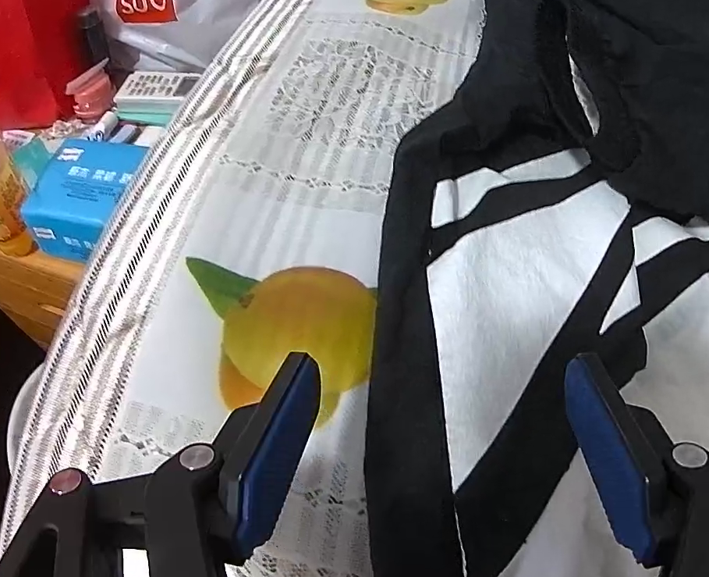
What's the length of the vector from the spot at (295, 73) to pixel (566, 266)? Reply in plain English. Just about 16.2 cm.
distance from camera to pixel (208, 205)? Reply in plain English. Somewhere near 18.1 cm.
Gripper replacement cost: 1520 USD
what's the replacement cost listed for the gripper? The listed replacement cost is 1520 USD.
Can you tell me whether the spot at (295, 73) or pixel (65, 130) is closer to the camera? Reply in plain English. The spot at (295, 73) is nearer the lens.
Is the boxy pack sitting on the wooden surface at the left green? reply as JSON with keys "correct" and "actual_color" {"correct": false, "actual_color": "blue"}
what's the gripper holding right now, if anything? Nothing, the jaws are open
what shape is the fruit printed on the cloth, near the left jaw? It's roughly round, with a pointed leaf at its upper left.
Assess if pixel (566, 266) is at a larger distance from the camera than pixel (354, 36). No
